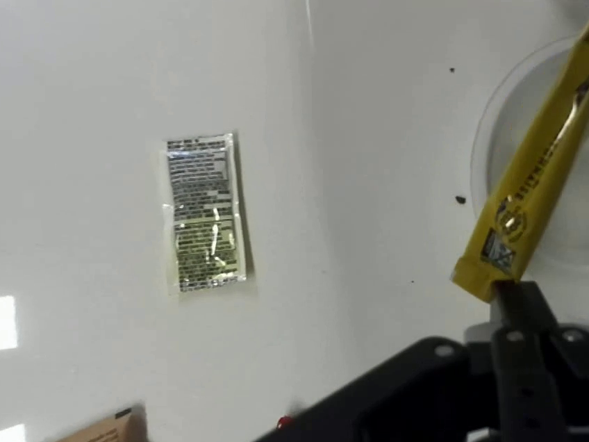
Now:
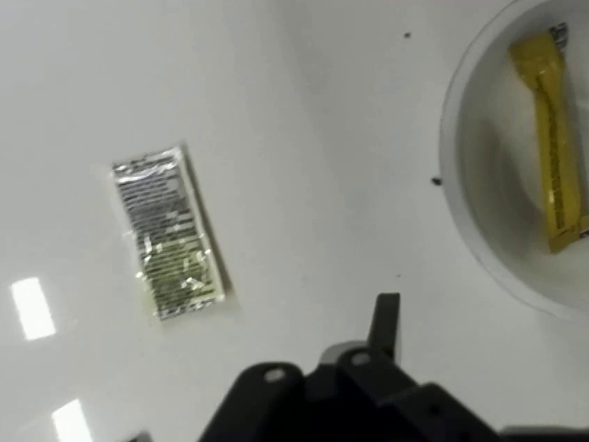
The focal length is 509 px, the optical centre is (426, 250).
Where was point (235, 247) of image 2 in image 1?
[265, 232]
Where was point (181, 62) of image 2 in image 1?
[244, 61]
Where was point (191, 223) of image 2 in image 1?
[228, 203]
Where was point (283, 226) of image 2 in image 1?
[312, 219]
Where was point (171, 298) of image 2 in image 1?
[195, 272]
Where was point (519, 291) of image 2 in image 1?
hidden
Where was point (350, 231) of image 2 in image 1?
[374, 232]
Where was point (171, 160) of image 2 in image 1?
[222, 145]
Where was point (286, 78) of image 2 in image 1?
[336, 88]
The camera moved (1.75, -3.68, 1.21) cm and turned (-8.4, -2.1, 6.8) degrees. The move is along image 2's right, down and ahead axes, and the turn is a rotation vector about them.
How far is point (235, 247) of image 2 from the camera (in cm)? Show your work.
Same point in image 1: (265, 232)
Lens distortion: small
Corrected for the turn = (265, 232) rotated by (8.4, 2.1, -6.8) degrees = (278, 175)
Disparity in y = 175 − 247 = -72 px
Pixels from centre = 175 − 250 = -75 px
Depth = (focal length × move down − pixels from centre × move ahead) ÷ disparity = (509 × (-3.68) − (-75) × 1.21) ÷ (-72) = (-1873.12 − (-90.75)) ÷ (-72) = -1782.37 ÷ (-72) = 24.8 cm
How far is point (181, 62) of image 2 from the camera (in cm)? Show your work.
Same point in image 1: (244, 61)
Lens distortion: small
Corrected for the turn = (244, 61) rotated by (8.4, 2.1, -6.8) degrees = (227, -2)
Disparity in y = -2 − 62 = -64 px
Pixels from centre = -2 − 250 = -252 px
Depth = (focal length × move down − pixels from centre × move ahead) ÷ disparity = (509 × (-3.68) − (-252) × 1.21) ÷ (-64) = (-1873.12 − (-304.92)) ÷ (-64) = -1568.2 ÷ (-64) = 24.5 cm
